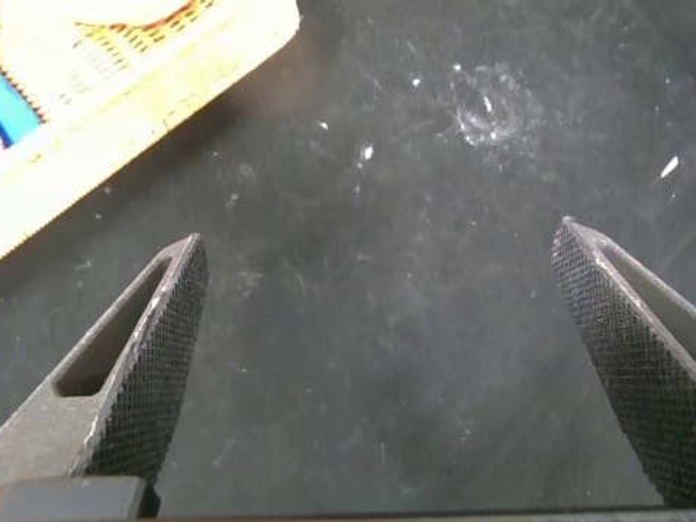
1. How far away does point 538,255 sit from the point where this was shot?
Approximately 321 mm
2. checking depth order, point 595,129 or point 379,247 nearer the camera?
Point 379,247
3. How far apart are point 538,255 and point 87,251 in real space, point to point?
Approximately 290 mm
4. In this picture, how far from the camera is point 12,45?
Approximately 292 mm
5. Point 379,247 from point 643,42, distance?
Approximately 287 mm
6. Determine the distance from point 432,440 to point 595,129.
Approximately 257 mm
